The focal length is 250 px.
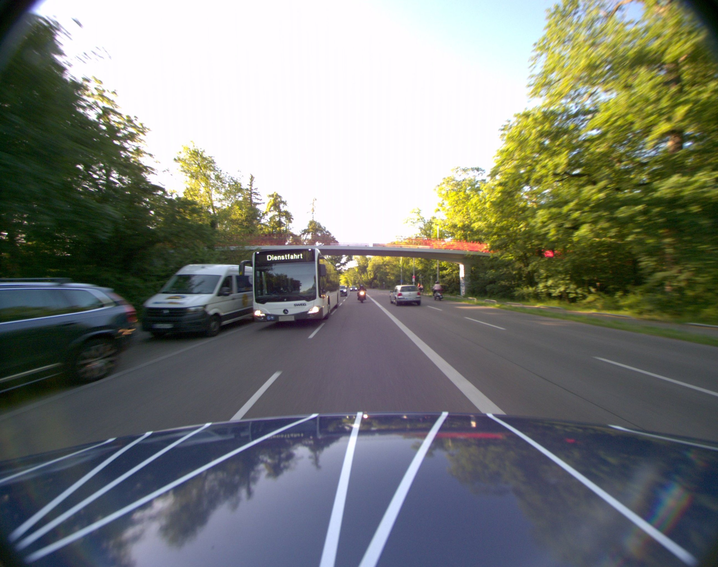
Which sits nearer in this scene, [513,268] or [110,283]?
[110,283]

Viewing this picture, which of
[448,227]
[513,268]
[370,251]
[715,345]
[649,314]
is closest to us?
[715,345]

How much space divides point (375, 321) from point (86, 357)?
28.2 feet

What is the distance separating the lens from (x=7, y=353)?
3349mm

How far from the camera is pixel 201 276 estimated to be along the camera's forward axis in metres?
8.98

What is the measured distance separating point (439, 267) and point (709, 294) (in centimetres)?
2539

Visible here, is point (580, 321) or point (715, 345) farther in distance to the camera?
point (580, 321)

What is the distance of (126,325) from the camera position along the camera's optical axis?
5.16m

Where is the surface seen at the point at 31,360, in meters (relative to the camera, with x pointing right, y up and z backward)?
(-4.67, -1.06, -3.58)

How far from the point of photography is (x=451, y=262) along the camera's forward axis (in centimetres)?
3674

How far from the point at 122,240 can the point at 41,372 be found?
327 inches

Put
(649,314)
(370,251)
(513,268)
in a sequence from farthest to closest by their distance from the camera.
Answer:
1. (370,251)
2. (513,268)
3. (649,314)

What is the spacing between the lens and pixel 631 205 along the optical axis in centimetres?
972

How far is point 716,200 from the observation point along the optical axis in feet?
25.4

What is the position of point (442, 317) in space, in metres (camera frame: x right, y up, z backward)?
(3.74, -1.43, -11.42)

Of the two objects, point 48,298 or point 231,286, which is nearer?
point 48,298

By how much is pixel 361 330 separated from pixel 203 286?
6306 mm

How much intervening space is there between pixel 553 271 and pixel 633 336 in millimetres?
11917

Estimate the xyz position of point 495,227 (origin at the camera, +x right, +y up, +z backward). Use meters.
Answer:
(10.59, 4.61, -19.68)

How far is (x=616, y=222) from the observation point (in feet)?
35.0

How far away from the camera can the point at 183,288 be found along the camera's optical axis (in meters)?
9.59

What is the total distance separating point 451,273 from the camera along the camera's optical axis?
3427cm

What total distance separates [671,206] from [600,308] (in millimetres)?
6595
